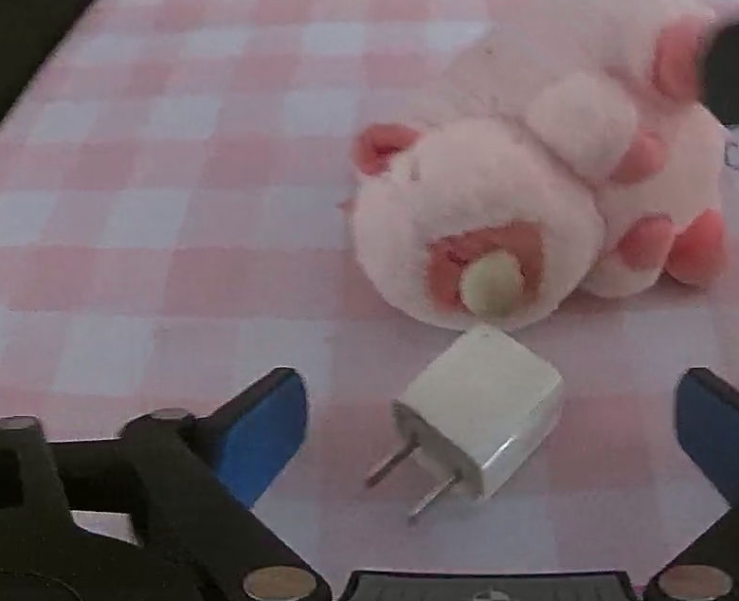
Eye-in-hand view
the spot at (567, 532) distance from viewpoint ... 15.0 cm.
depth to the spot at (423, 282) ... 15.9 cm.
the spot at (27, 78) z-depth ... 28.2 cm.
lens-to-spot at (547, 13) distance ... 15.8 cm.
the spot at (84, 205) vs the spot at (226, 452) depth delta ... 11.6 cm.
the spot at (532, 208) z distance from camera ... 15.0 cm.
